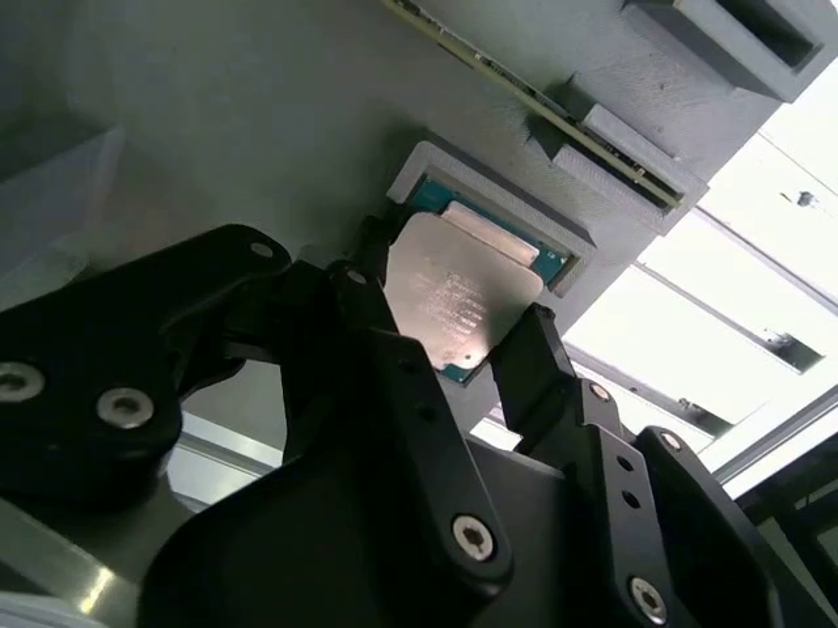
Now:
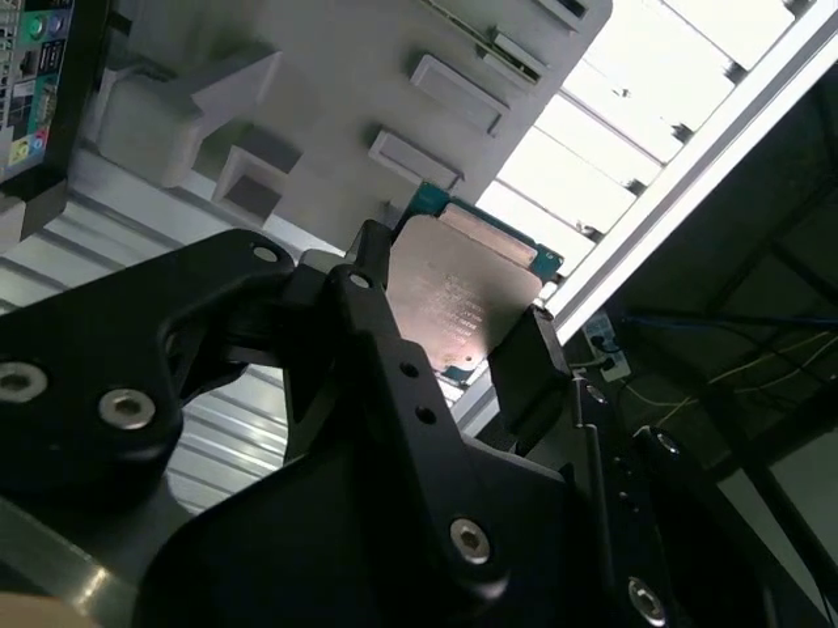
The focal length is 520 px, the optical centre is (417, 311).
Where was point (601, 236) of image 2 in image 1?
[726, 424]
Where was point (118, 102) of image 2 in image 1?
out of view
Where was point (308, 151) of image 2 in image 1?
hidden
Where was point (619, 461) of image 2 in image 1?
on the gripper
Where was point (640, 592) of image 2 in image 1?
on the gripper
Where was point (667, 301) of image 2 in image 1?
hidden
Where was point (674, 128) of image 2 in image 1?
out of view
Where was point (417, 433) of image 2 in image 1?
on the gripper
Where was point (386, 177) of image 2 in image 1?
hidden
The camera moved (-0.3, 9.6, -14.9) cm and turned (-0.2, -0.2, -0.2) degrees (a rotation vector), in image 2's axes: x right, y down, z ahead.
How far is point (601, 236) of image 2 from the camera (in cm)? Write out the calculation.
Match in image 1: (726, 424)
Lens distortion: small
Without the rotation = (726, 424) rotated by (0.2, 0.2, 0.2) degrees = (728, 423)
Parallax in y = 423 - 236 = 187 px
Pixels from centre = 423 - 311 = 112 px
Depth = (focal length * move down - pixels from centre * move ahead) / parallax = (520 * 9.6 - 112 * (-14.9)) / 187 = (4992 - (-1668.8)) / 187 = 6660.8 / 187 = 35.6 cm
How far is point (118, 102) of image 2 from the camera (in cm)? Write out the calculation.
Match in image 1: out of view, so can't triangulate
Depth: about 16.9 cm
